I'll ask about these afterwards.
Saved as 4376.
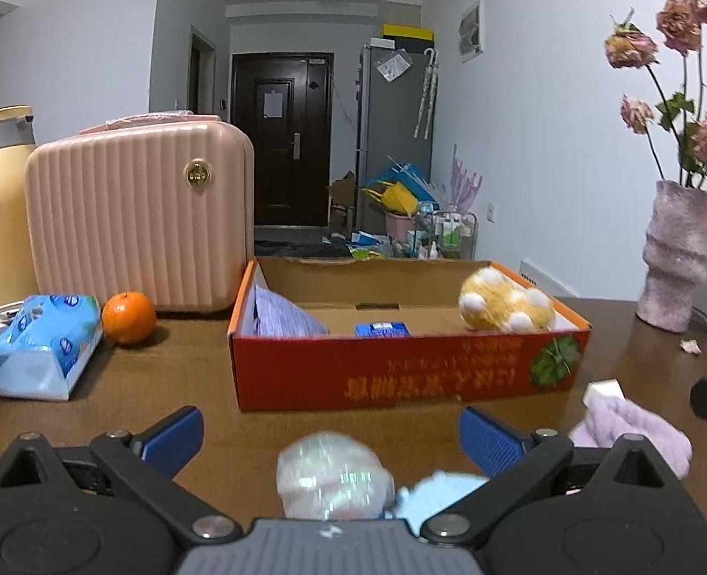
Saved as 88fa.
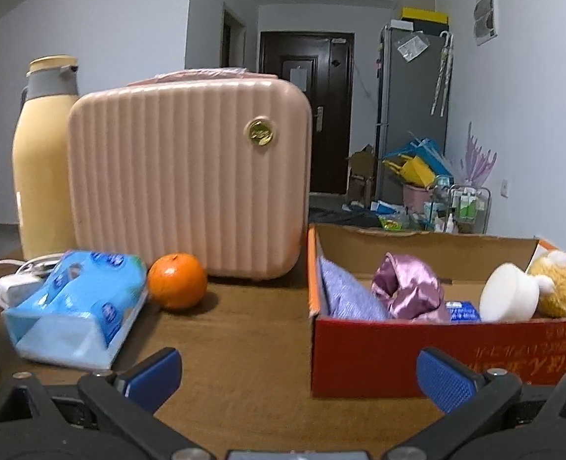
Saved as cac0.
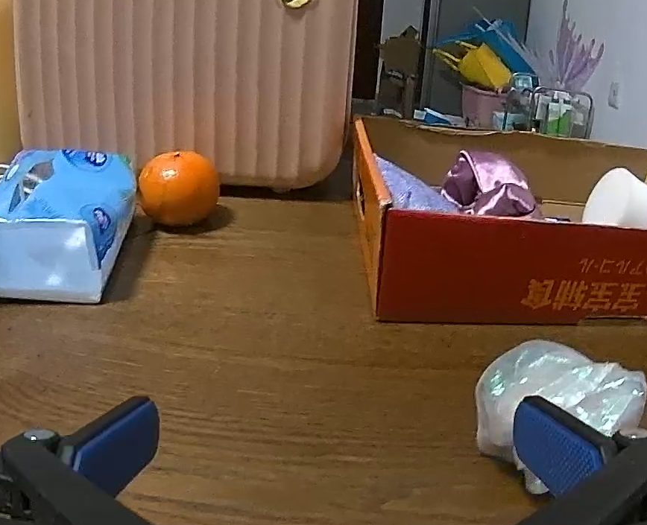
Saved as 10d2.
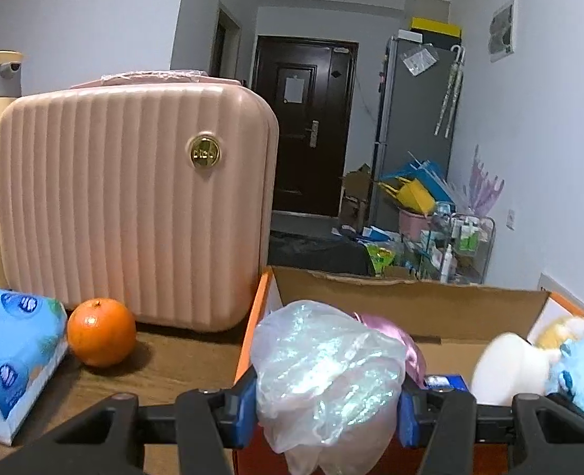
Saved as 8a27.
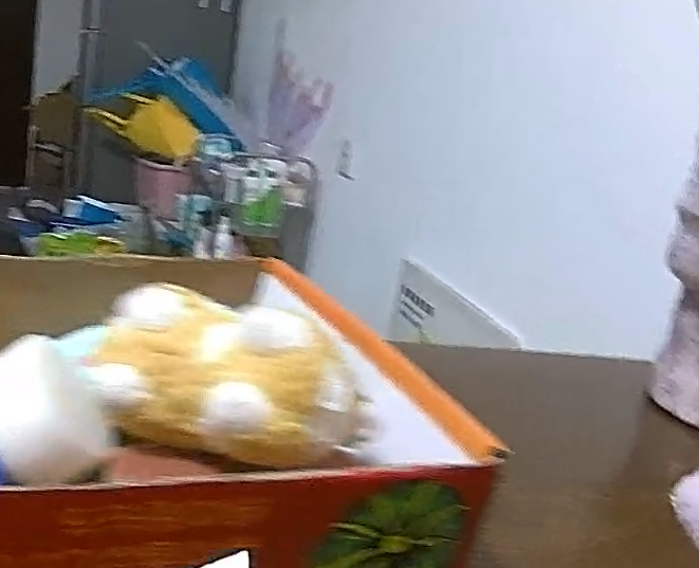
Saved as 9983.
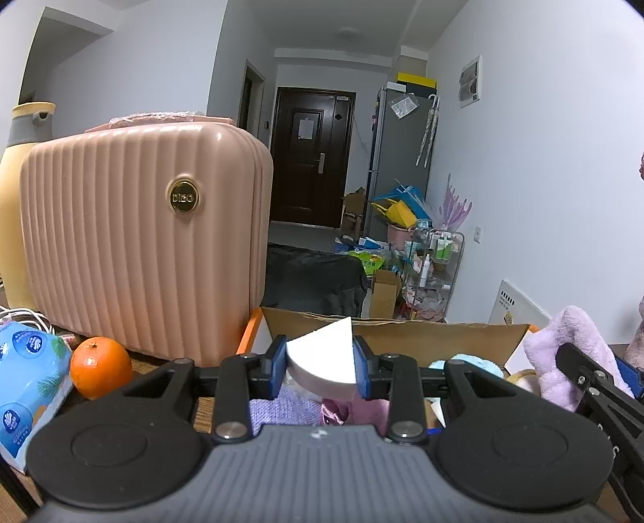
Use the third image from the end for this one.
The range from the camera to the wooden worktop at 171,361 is 32.1 centimeters.
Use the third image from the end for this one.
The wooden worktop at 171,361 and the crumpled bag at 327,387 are 24.8 centimeters apart.
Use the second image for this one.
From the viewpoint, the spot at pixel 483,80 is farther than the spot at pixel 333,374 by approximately 161.3 centimeters.
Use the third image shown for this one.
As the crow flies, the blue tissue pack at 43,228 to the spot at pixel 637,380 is 29.9 centimeters.
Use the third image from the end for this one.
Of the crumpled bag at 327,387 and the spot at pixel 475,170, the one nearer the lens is the crumpled bag at 327,387.
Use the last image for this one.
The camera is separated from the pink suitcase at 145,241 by 21.9 centimeters.
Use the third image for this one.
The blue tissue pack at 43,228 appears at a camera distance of 28.4 centimeters.
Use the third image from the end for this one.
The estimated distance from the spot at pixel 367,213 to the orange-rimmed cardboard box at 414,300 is 275.9 centimeters.
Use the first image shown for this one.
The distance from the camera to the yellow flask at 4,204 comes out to 38.7 centimeters.
